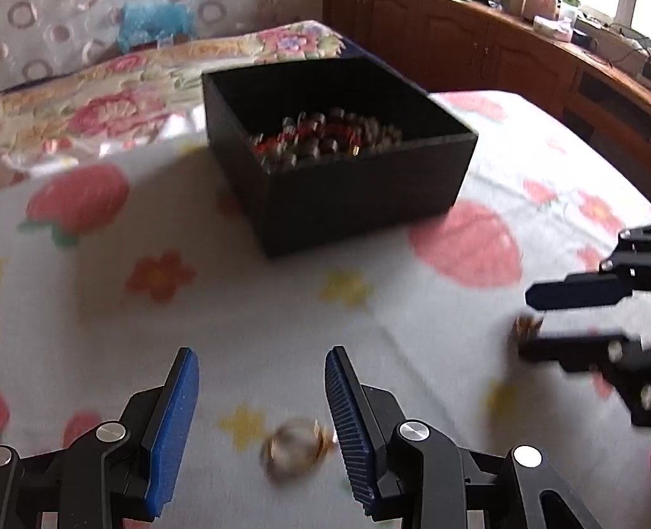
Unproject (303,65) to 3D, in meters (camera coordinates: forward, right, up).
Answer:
(0.251, -0.012, 0.141)

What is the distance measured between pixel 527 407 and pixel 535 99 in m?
1.36

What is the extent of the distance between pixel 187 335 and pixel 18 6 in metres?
1.98

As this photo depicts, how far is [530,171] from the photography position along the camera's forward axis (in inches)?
11.57

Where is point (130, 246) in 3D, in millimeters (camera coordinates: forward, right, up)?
(194, -106, 10)

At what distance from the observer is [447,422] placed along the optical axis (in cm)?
15.1

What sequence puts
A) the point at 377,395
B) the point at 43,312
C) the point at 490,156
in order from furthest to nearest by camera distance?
the point at 490,156 > the point at 43,312 > the point at 377,395

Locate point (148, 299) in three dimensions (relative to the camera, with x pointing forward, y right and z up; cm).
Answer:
(17.4, -8.5, -1.7)

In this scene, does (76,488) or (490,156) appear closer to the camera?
(76,488)

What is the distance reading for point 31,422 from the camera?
12.2 cm

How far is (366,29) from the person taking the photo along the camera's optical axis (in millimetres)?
1731

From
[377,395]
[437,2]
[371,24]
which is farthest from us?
[371,24]

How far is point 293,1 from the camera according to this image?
1.80m

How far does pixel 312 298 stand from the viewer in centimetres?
18.6

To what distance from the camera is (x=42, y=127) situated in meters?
0.79

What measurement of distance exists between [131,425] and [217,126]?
0.19 m

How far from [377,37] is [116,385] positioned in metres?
1.98

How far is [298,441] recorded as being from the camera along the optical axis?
0.457 ft

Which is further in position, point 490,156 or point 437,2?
point 437,2

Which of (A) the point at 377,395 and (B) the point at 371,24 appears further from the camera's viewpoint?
(B) the point at 371,24

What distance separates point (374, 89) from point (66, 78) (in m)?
1.21

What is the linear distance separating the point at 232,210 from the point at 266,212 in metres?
0.06

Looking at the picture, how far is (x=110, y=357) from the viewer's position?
0.15m
